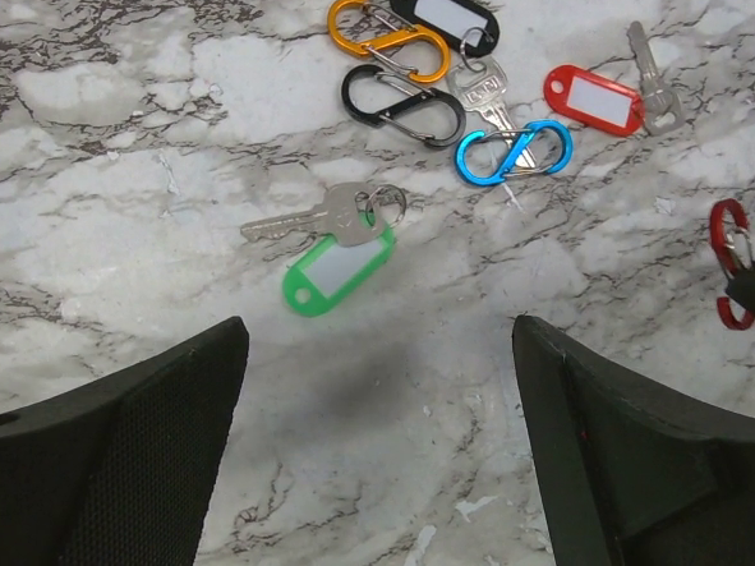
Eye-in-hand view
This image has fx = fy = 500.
To crop the black plastic tag seen at <445, 10> out of the photo while keeping the green plastic tag seen at <336, 272>, which edge should you trim from: bottom or top?
Answer: top
In a top-to-bottom list of what's in the photo, would the blue clip hook seen at <511, 155> be placed after the black plastic tag seen at <445, 10>?
Answer: yes
Using screen coordinates where y increases downward, is the dy needed to move a cursor from the blue clip hook seen at <511, 155> to the green plastic tag seen at <336, 272> positive or negative?
Answer: positive
If this photo is mirrored horizontally, which side of the orange clip hook seen at <387, 37> will the red plastic tag seen at <594, 97> be on, right or left?
Answer: left
If the robot was trying to centre the red plastic tag seen at <594, 97>, did its aim overshoot to the right?
Answer: no
If the blue clip hook seen at <511, 155> were pushed sideways toward the image's nearest edge, would it go left or right?
Answer: right
